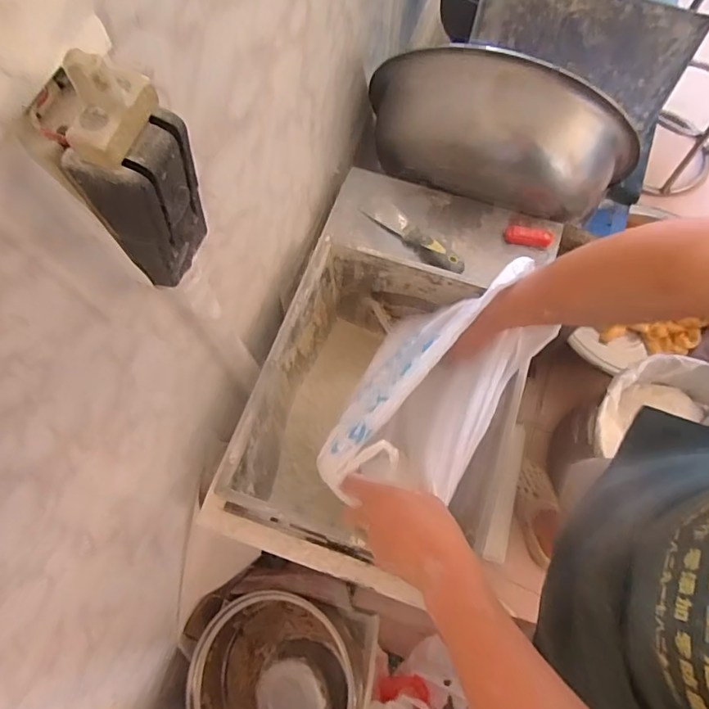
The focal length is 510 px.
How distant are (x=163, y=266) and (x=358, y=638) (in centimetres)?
82.8

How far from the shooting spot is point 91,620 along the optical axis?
1.754ft

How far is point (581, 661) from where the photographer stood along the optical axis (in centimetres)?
51.8

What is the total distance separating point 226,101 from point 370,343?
1.802 feet

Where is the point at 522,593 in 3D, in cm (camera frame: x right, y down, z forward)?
(41.1, 58.4, 124.3)

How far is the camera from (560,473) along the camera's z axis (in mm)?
1295

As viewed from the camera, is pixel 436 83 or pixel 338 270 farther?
pixel 338 270

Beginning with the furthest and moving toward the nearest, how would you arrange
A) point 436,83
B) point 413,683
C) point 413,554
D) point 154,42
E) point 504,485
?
point 504,485 > point 413,683 > point 436,83 > point 413,554 > point 154,42

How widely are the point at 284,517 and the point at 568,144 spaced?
647 millimetres

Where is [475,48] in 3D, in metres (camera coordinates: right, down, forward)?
(0.155, -0.391, 0.652)

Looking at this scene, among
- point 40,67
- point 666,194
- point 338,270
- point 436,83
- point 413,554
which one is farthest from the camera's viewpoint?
point 666,194

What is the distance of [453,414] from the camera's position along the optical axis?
69.4 cm

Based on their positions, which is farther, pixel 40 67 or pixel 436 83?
pixel 436 83

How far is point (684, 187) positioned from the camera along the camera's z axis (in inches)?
65.19

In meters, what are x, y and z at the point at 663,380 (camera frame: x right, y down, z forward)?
(0.733, 0.061, 1.208)

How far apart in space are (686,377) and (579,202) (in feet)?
1.984

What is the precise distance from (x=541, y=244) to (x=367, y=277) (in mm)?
273

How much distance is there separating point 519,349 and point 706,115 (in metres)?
1.584

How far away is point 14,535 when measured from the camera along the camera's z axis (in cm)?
38.1

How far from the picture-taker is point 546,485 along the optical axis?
1.287 metres

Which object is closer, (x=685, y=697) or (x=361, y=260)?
(x=685, y=697)

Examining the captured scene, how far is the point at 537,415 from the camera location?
1347 mm

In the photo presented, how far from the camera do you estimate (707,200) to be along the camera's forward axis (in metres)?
1.669
